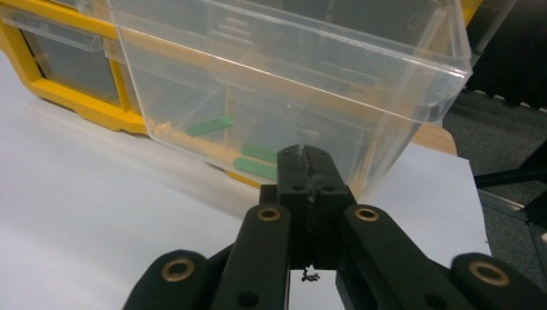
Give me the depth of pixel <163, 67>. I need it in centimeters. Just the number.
11.7
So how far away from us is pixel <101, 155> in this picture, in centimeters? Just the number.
28.4
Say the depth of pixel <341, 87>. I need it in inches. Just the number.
3.5
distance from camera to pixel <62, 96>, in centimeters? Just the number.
30.6
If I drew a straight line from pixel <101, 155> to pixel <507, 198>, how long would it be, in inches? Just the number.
60.7
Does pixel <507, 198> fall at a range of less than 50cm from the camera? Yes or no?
no
